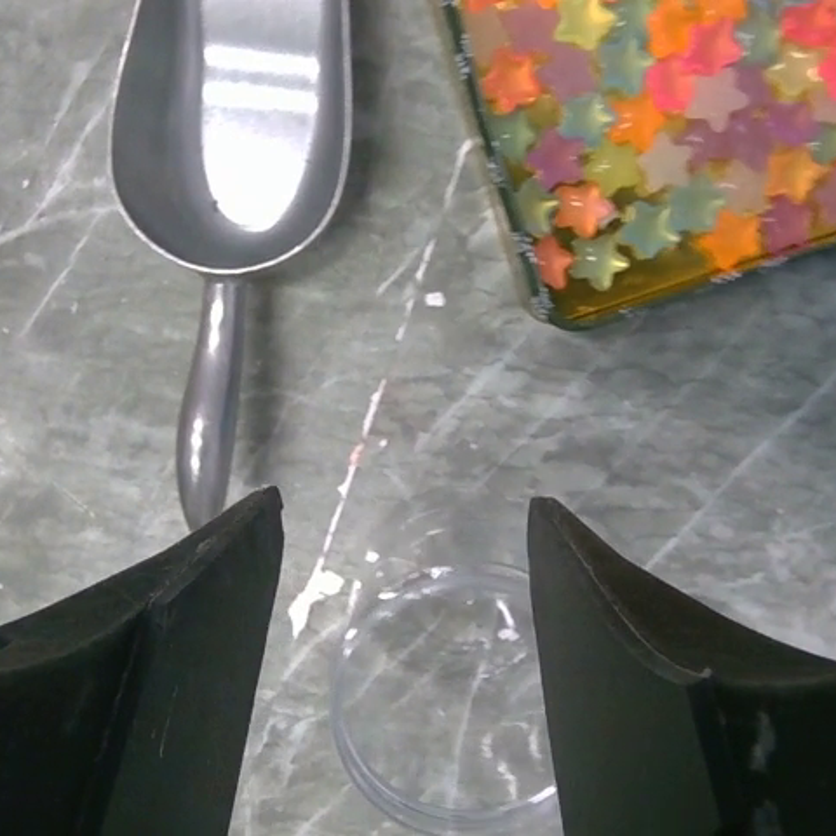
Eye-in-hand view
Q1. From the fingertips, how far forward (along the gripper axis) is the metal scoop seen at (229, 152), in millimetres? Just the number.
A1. 180

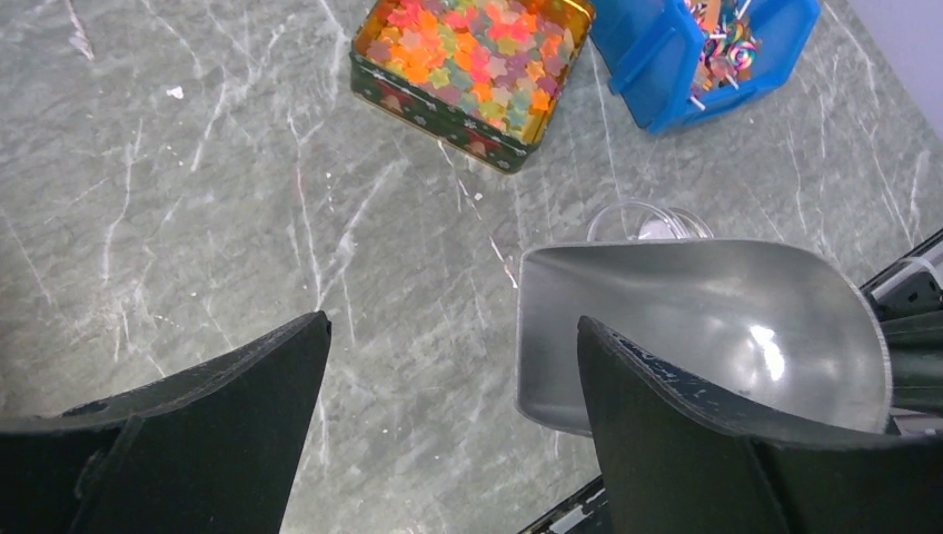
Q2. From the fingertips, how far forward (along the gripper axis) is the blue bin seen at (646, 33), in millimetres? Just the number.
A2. 342

